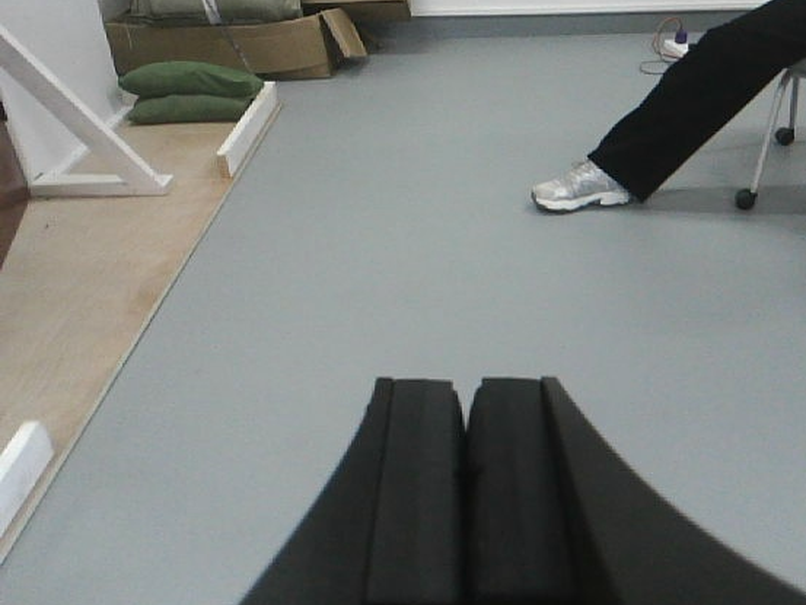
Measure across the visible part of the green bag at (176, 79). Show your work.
Actual span ≈ 47.2 cm
Endpoints: (120, 79), (260, 79)
Span in pixels = 260 - 120 = 140 px
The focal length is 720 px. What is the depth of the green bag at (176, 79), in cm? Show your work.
Distance = focal length · actual span / span in pixels = 720 · 47.2 / 140 = 242.7 cm
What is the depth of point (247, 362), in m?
1.510
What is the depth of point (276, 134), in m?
2.533
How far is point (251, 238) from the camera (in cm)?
193.4
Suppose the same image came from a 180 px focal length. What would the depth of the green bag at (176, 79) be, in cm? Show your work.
Distance = focal length · actual span / span in pixels = 180 · 47.2 / 140 = 60.7 cm
